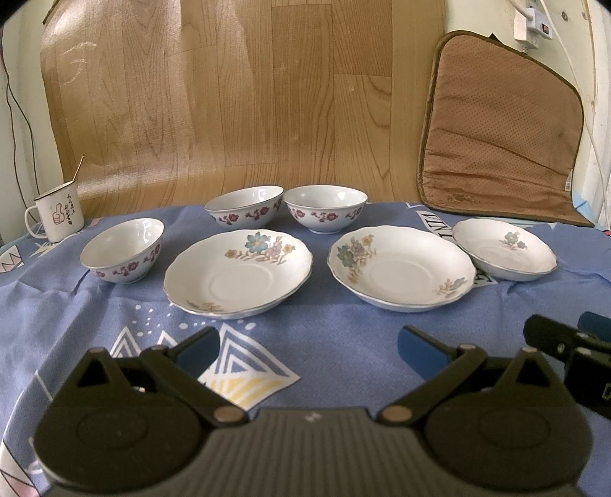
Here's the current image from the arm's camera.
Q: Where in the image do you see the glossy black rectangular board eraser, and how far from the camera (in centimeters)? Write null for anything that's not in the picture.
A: null
Q: Point to a wood-pattern sheet, then give the depth in centimeters. Write null for anything that's not in the picture.
A: x=244, y=95, 36.1 cm
Q: Give the pixel coordinates of a brown cushion. Write null for anything that's not in the picture.
A: x=500, y=126
Q: Which sits closer to the camera, pixel x=128, y=167 or pixel x=386, y=375, in this frame?
A: pixel x=386, y=375
